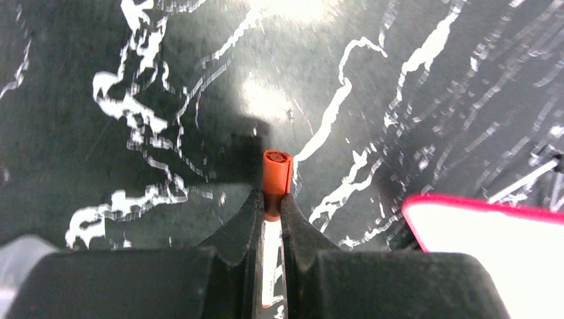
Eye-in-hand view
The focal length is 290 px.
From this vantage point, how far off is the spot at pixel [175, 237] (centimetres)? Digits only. 16.3
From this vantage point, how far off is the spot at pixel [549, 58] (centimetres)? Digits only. 17.7
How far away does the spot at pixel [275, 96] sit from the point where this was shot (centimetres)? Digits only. 13.2
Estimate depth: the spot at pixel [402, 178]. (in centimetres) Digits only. 20.0
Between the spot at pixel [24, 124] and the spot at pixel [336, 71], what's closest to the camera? spot at pixel [24, 124]
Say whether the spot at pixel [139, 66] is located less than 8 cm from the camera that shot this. No
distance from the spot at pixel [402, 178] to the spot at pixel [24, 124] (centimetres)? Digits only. 20.6
